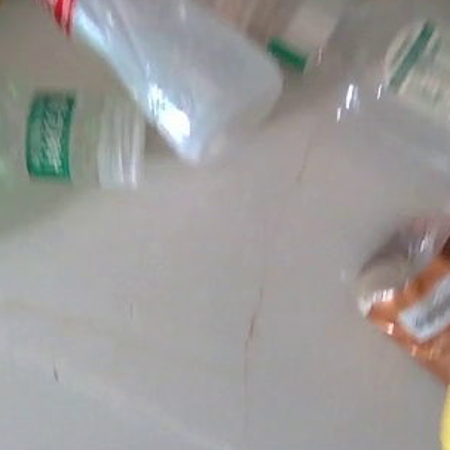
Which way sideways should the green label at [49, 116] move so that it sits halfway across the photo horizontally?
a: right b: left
a
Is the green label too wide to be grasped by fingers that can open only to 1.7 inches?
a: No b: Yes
a
